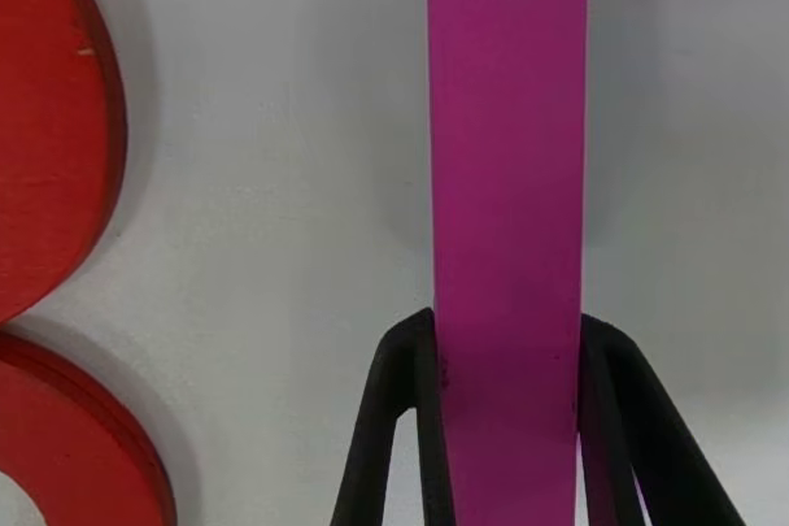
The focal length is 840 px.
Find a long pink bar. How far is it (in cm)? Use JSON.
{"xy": [510, 37], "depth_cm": 10.0}
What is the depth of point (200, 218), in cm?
13.0
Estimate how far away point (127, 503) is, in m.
0.142
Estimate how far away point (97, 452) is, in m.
0.138
